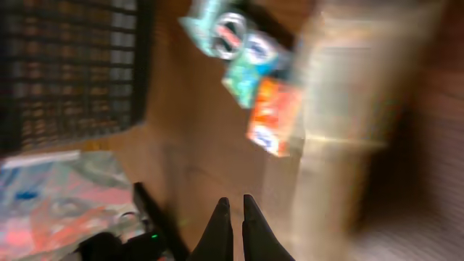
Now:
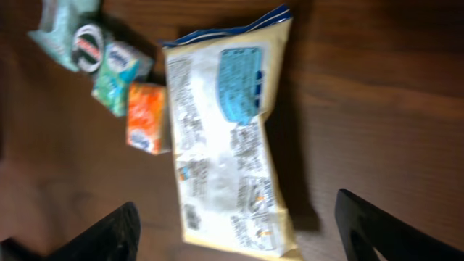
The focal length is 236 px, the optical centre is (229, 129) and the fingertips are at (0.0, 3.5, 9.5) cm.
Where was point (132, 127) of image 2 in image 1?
[257, 122]
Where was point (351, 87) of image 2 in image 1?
out of view
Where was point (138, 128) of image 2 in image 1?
[264, 126]
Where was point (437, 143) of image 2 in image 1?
out of view
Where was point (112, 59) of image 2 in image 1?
[252, 50]
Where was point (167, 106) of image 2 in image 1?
[303, 111]
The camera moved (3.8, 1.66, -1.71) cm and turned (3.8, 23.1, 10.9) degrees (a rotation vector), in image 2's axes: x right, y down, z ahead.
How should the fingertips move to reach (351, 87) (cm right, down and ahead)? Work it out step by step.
In image 1: out of view, so can't triangulate
Estimated depth ≈ 18.9 cm
Right of the camera = (x - centre x) * depth / focal length = (351 - 229) * 18.9 / 236 = 9.8 cm
Down from the camera = (y - centre y) * depth / focal length = (87 - 129) * 18.9 / 236 = -3.4 cm
Offset = (right, down, depth) - fingertips = (9.8, -3.4, 18.9) - (0.0, 3.5, 9.5) = (9.8, -6.9, 9.4) cm
Would the fingertips close on that exact spot? no
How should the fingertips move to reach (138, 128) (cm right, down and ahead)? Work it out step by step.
In image 1: (264, 126)
Lens distortion: small
Without the rotation = (264, 126) rotated by (-3.8, -23.1, -10.9) degrees = (168, 144)
Shift in x = 168 - 138 = 30 px
Pixels from centre = 168 - 229 = -61 px
Depth = (focal length * move right - pixels from centre * move ahead) / shift = (236 * 3.8 - (-61) * (-1.71)) / 30 = (896.8 - 104.31) / 30 = 792.49 / 30 = 26.4 cm
Right of the camera = (x - centre x) * depth / focal length = (138 - 229) * 26.4 / 236 = -10.2 cm
Down from the camera = (y - centre y) * depth / focal length = (128 - 129) * 26.4 / 236 = -0.1 cm
Offset = (right, down, depth) - fingertips = (-10.2, -0.1, 26.4) - (0.0, 3.5, 9.5) = (-10.2, -3.6, 16.9) cm
Would the fingertips close on that exact spot? no
